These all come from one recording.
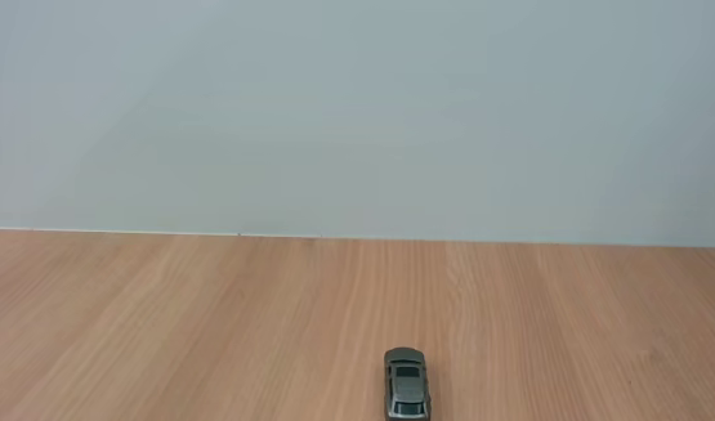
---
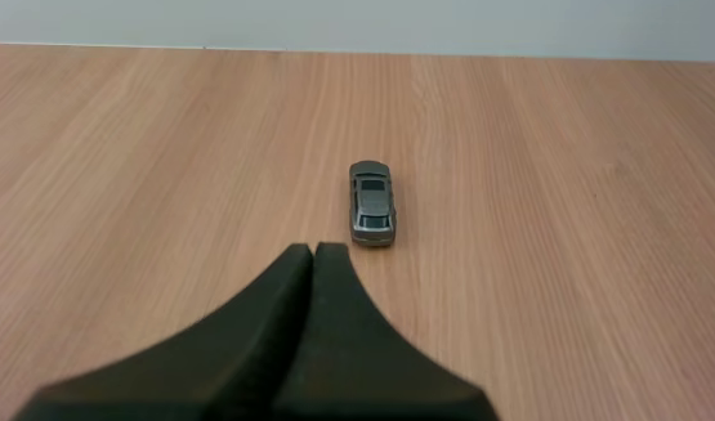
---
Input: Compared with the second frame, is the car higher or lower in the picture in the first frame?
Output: Lower.
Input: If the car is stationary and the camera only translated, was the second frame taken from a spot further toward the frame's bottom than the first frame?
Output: Yes.
